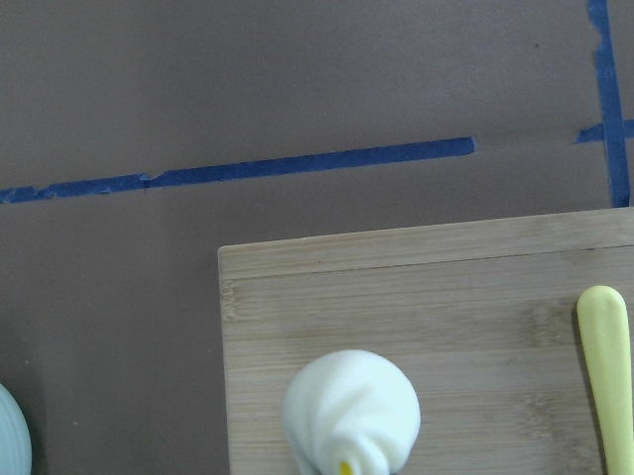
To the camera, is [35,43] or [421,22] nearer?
[421,22]

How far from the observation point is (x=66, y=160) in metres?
0.297

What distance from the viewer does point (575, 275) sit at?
229 mm

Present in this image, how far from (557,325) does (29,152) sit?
334 mm

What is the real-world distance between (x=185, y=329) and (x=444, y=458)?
0.161 meters

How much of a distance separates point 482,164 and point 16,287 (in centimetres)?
30.0

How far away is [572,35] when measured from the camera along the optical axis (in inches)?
9.99

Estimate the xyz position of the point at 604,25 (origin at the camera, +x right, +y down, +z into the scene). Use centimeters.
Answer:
(15.8, -11.7, 25.1)

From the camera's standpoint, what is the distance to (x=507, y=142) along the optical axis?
10.05 inches

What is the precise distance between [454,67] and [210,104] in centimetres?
14.7

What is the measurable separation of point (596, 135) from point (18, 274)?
1.177 feet

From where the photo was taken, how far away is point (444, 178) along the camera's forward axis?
25.9 cm

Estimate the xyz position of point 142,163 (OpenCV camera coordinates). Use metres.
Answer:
(-0.111, -0.046, 0.289)

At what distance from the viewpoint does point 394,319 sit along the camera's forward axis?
242mm

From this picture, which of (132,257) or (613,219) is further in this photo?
(132,257)

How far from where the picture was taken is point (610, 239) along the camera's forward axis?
22.8cm

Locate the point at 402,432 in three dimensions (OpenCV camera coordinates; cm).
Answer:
(3.7, 8.7, 20.2)

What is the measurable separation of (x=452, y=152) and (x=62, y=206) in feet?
0.804

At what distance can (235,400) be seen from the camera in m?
0.252

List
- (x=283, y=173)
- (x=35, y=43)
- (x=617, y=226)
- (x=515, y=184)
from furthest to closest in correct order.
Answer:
1. (x=35, y=43)
2. (x=283, y=173)
3. (x=515, y=184)
4. (x=617, y=226)

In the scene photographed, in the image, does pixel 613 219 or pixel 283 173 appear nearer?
pixel 613 219

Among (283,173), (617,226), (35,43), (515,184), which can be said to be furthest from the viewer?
(35,43)

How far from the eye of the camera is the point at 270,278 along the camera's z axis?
0.254 meters
